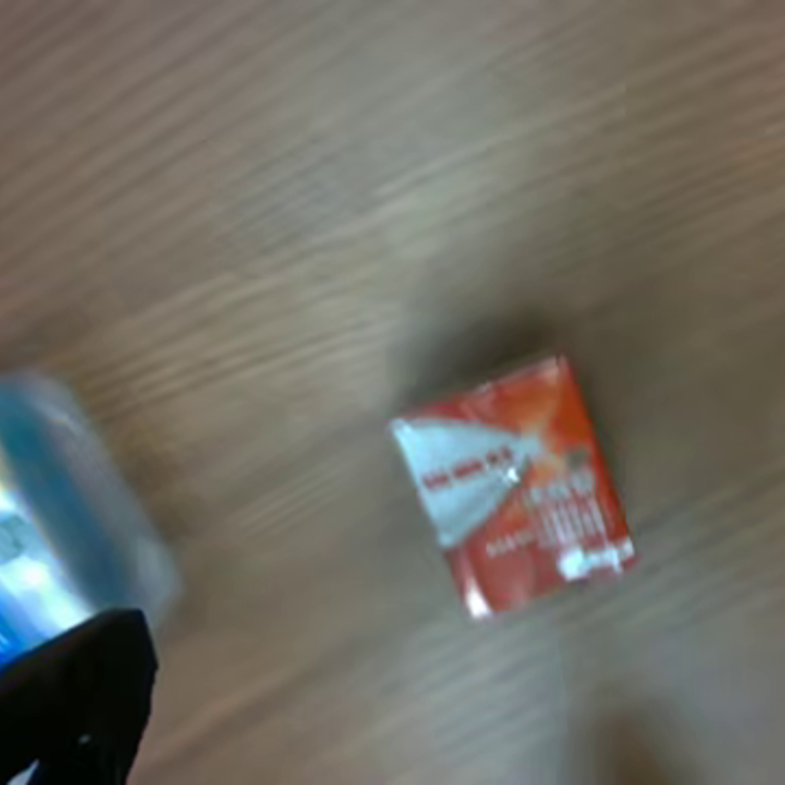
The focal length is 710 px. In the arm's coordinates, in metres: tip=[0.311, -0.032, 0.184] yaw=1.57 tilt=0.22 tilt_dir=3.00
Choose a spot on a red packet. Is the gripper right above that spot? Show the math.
Red packet: at (498, 445)
Going straight down, the gripper lands at: (467, 385)
Offset right in the image ≈ 0.011 m
Offset up in the image ≈ -0.023 m
Image right, in the arm's axes = (cos(yaw), sin(yaw)) = (cos(1.57), sin(1.57)) = (0.001, 1.000)
Image up, in the arm's axes = (-sin(yaw), cos(yaw)) = (-1.000, 0.001)
Move = offset right · image right + offset up · image up = 0.011 · (0.001, 1.000) + (-0.023) · (-1.000, 0.001) = (0.023, 0.011) m
Target = tip + move = (0.311, -0.032) + (0.023, 0.011) = (0.334, -0.021) m
Length of the move = √(0.023² + 0.011²) = 0.025 m
Lined up (within 0.02 m)? 0.025 ≥ 0.02, so no
